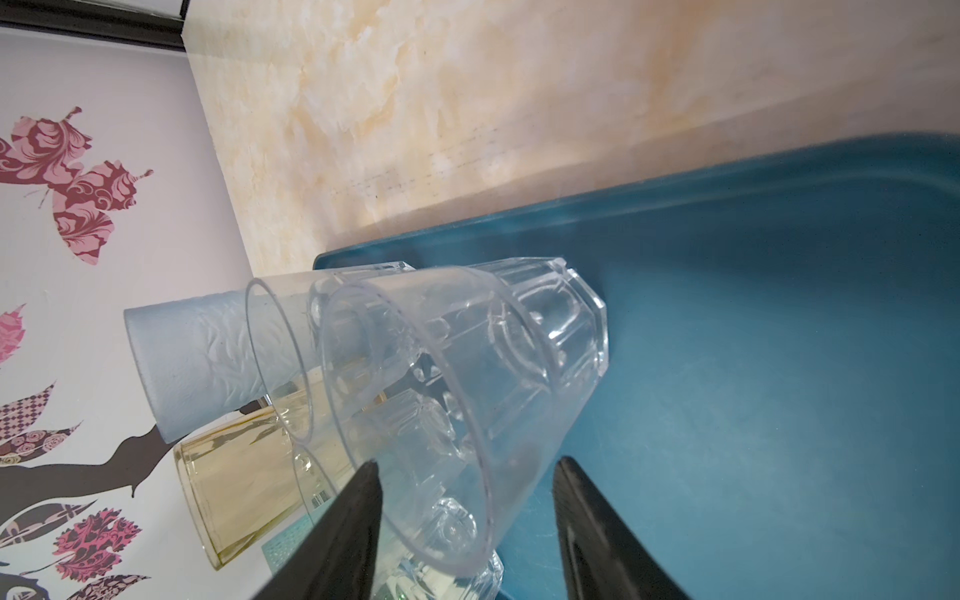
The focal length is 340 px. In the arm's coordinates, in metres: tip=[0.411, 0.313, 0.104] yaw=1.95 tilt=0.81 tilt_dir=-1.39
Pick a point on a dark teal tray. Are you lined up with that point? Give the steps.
Dark teal tray: at (765, 436)
Where the gripper would land if it went straight down: (589, 367)
Gap right in the picture ≈ 0.058 m
Gap up in the picture ≈ -0.002 m
Picture right, in the arm's axes = (cos(yaw), sin(yaw)) = (cos(1.95), sin(1.95)) = (-0.370, 0.929)
Picture up, in the arm's axes = (-sin(yaw), cos(yaw)) = (-0.929, -0.370)
Move = gap right * picture right + gap up * picture up = 0.058 * (-0.370, 0.929) + (-0.002) * (-0.929, -0.370) = (-0.020, 0.055) m
New position = tip + move = (0.411, 0.313) + (-0.020, 0.055) = (0.391, 0.368) m
Length of the move = sqrt((-0.020)^2 + 0.055^2) = 0.059 m
Lined up (within 0.02 m)? 0.059 >= 0.02, so no
